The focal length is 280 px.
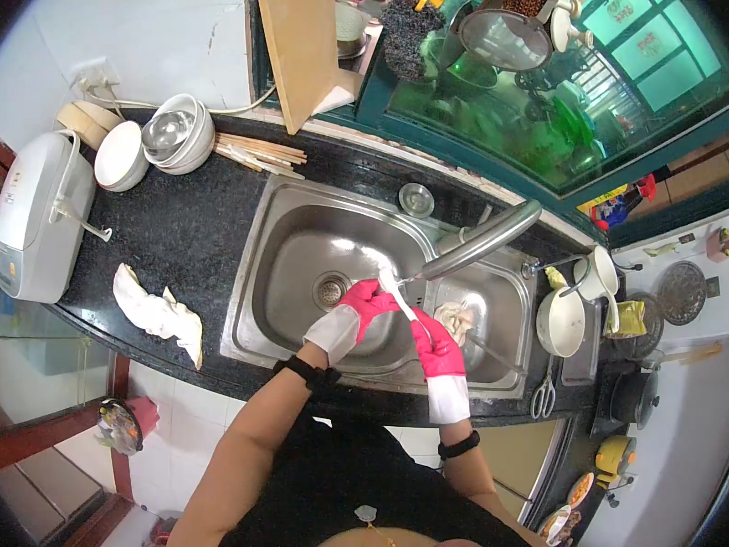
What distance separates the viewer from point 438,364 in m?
0.402

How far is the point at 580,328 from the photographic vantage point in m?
0.617

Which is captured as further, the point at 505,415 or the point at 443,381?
the point at 505,415

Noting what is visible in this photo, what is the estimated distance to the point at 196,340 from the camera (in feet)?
1.435

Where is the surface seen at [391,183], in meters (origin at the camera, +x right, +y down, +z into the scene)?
(0.061, -0.200, 0.601)

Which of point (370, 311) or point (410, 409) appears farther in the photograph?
point (410, 409)

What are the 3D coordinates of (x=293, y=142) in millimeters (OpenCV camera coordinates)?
(-151, -279, 538)

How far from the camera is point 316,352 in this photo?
0.388 m

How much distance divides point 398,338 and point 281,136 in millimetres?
549

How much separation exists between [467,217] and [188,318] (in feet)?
2.118

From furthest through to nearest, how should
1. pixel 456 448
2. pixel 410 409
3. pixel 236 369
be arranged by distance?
pixel 410 409 > pixel 236 369 > pixel 456 448

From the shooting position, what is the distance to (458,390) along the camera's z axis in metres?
0.393

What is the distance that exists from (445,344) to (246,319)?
0.359 meters

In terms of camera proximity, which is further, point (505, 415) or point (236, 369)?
point (505, 415)

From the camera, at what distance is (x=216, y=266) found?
1.584 ft

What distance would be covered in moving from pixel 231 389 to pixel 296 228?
40.2 centimetres

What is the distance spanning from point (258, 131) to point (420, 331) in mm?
512

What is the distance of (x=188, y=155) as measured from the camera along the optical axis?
1.358 ft

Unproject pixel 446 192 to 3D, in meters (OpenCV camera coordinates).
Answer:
(0.189, -0.185, 0.605)

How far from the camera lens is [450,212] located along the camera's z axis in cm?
63.3

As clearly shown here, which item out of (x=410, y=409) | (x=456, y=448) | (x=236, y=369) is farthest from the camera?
(x=410, y=409)

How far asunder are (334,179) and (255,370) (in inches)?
16.68

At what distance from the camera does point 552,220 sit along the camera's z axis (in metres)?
0.638
